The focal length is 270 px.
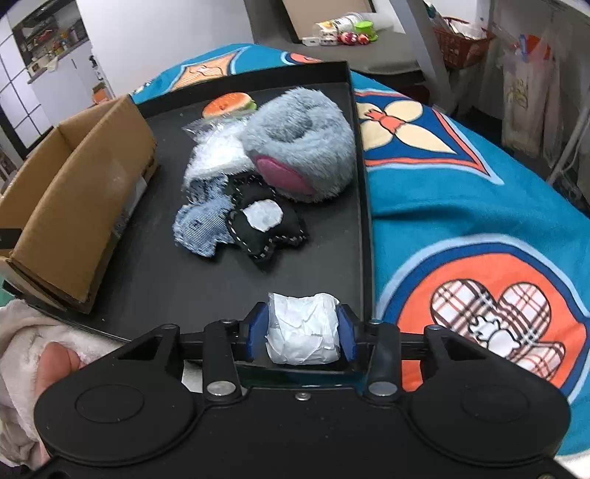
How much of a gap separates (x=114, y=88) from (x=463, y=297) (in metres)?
1.867

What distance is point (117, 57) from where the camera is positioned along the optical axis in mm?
1031

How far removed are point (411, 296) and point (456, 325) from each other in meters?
0.037

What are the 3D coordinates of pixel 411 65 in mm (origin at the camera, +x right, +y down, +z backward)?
(223, -367, -453)

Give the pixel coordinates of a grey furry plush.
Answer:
(298,144)

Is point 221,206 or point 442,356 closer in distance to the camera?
point 442,356

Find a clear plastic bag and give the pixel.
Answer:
(216, 155)

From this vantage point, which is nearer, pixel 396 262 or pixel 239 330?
pixel 239 330

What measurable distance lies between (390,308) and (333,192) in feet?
0.320

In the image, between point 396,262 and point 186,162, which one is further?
point 186,162

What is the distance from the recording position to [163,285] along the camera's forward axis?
7.73 inches

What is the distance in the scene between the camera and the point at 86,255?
0.179 m

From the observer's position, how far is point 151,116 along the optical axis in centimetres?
37.6

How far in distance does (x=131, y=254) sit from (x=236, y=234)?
0.117m

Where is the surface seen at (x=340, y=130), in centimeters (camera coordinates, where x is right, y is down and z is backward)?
(2.7, -8.2, -19.1)

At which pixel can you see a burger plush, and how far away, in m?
(231, 105), 0.279 m

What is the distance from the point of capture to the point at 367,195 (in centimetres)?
18.1

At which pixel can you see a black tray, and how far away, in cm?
[184,287], 19.3 cm

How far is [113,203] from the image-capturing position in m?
0.212

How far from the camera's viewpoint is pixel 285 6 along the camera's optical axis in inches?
21.76

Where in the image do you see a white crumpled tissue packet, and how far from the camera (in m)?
(302,331), 0.122 m

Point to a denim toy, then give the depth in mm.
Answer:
(201, 228), 198 mm

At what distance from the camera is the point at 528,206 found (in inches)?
7.38
